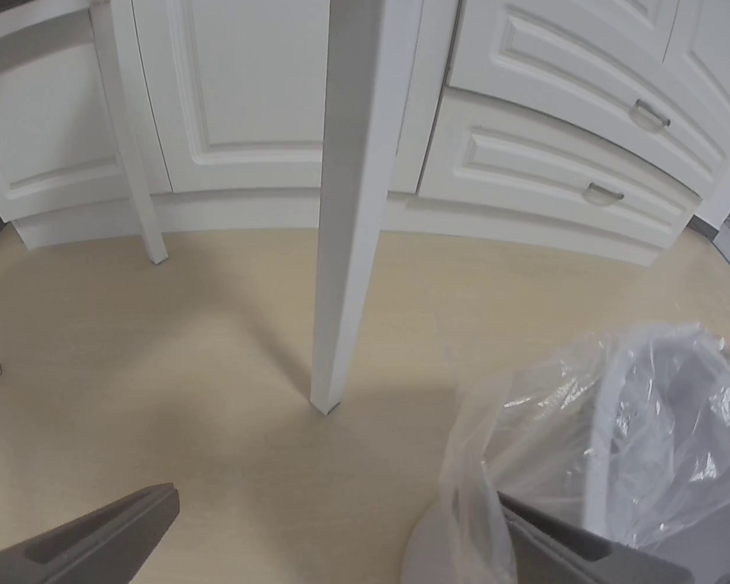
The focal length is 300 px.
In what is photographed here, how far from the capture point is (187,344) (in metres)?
0.335

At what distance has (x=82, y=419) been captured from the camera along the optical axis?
235 millimetres

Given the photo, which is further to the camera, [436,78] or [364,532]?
[436,78]

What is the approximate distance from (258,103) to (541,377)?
20.88 inches

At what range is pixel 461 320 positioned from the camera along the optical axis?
0.443m

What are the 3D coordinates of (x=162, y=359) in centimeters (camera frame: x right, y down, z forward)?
(-24.7, 7.8, 31.3)

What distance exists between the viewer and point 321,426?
296 mm

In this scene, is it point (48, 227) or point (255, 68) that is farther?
point (48, 227)

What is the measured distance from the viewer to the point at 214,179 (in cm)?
42.9

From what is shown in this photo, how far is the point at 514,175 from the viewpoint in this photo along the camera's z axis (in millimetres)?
507

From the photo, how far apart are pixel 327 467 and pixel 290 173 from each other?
1.345 feet

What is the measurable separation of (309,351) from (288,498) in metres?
0.173

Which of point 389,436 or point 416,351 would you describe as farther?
point 416,351

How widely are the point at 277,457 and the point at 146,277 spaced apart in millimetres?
350

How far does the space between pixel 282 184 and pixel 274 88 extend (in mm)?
145

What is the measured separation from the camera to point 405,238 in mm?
565

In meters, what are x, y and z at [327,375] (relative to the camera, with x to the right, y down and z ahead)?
(-0.031, 0.070, 0.248)

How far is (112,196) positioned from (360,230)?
1.643ft

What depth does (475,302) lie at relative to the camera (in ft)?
1.559

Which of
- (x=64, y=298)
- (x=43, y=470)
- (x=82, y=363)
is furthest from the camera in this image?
(x=64, y=298)

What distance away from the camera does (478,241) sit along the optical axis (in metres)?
0.605

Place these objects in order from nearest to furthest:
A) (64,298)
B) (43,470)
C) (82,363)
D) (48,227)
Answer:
(43,470) < (82,363) < (64,298) < (48,227)

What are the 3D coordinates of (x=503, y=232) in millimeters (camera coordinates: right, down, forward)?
(282, -124, 608)
